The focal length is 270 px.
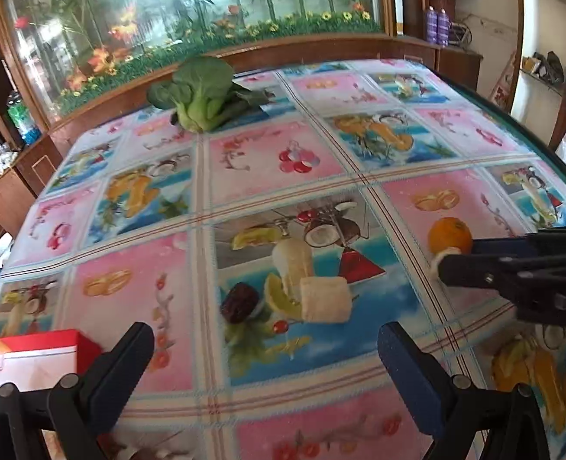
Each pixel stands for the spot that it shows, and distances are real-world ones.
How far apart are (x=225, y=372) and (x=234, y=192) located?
0.15m

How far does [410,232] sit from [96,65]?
4.290ft

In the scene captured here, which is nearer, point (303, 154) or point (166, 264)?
point (166, 264)

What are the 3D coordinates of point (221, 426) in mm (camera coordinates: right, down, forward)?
(-31, 103, 109)

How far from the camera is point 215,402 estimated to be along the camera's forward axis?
119mm

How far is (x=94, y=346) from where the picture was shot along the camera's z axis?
134mm

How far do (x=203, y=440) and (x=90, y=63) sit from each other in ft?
4.42

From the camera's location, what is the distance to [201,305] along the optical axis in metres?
0.16

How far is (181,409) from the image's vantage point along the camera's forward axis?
0.381 feet

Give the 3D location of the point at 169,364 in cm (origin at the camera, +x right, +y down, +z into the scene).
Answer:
(-6.8, 8.0, 13.5)

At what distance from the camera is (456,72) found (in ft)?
3.32

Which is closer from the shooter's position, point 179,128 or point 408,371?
point 408,371

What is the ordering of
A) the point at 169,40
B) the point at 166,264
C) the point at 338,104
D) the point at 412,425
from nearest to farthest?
the point at 412,425
the point at 166,264
the point at 338,104
the point at 169,40

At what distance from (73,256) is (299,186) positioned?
232 millimetres

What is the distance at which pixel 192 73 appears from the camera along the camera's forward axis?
0.921 ft

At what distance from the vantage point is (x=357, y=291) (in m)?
0.16

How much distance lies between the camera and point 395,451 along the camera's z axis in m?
0.09

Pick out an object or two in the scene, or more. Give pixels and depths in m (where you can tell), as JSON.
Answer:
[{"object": "leafy green vegetable", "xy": [203, 94], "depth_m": 0.292}, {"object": "dark date", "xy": [240, 304], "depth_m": 0.145}, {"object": "red tray", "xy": [14, 341]}, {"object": "bright fruit-print cloth", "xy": [268, 172], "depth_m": 0.245}]
